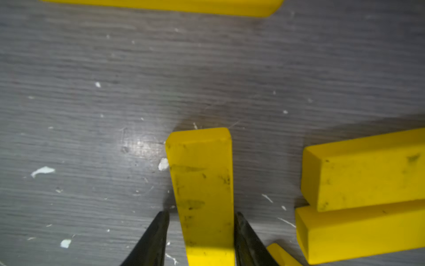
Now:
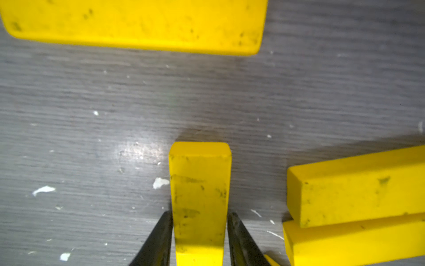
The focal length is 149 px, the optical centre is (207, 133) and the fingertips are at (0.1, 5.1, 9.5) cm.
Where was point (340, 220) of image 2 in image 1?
[361, 203]
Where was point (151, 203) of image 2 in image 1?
[156, 187]
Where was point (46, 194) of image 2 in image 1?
[45, 175]
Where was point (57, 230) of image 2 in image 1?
[57, 215]
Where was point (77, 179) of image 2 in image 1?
[78, 159]
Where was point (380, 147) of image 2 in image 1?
[405, 126]
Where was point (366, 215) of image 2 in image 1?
[390, 198]
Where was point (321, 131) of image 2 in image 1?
[342, 106]
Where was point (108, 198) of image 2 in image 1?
[111, 180]
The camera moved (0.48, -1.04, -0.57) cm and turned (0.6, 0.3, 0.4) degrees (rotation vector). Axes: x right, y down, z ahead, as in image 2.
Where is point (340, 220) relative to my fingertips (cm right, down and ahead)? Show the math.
In image 1: (361, 203)
Lens distortion: small
With the camera's turn undone = (361, 203) rotated by (-0.6, -0.3, -0.4) degrees = (361, 203)
Disparity in x = 361 - 340 = 21 px
Pixels from centre = 361 - 207 = 154 px
Depth = (focal length * move right - pixels from centre * move ahead) / disparity = (149 * 0.48 - 154 * (-0.57)) / 21 = (71.52 - (-87.78)) / 21 = 159.3 / 21 = 7.6 cm
Right of the camera: about 6.8 cm
Down from the camera: about 4.1 cm
From the fingertips = (right, down, depth) - fingertips = (6.8, 4.1, 7.6) - (0.1, 5.1, 9.5) = (6.7, -1.0, -1.9) cm
Is that point where the fingertips would close? no
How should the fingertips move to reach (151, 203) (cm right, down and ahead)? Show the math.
In image 1: (156, 187)
Lens distortion: small
With the camera's turn undone = (156, 187) rotated by (-0.6, -0.3, -0.4) degrees = (155, 189)
Disparity in y = 189 - 203 = -14 px
Pixels from centre = 189 - 133 = 56 px
Depth = (focal length * move down - pixels from centre * move ahead) / disparity = (149 * (-1.04) - 56 * (-0.57)) / (-14) = (-154.96 - (-31.92)) / (-14) = -123.04 / (-14) = 8.8 cm
Right of the camera: about -3.3 cm
Down from the camera: about 3.9 cm
From the fingertips = (right, down, depth) - fingertips = (-3.3, 3.9, 8.8) - (0.1, 5.1, 9.5) = (-3.4, -1.2, -0.7) cm
Is that point where the fingertips would close? maybe
